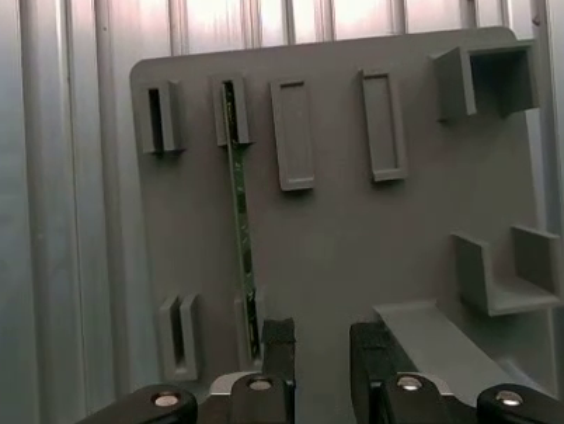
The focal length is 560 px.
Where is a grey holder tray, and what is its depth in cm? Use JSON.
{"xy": [389, 155], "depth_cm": 28.4}
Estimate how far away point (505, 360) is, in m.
0.291
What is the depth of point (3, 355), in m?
0.288
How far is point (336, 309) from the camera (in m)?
0.290
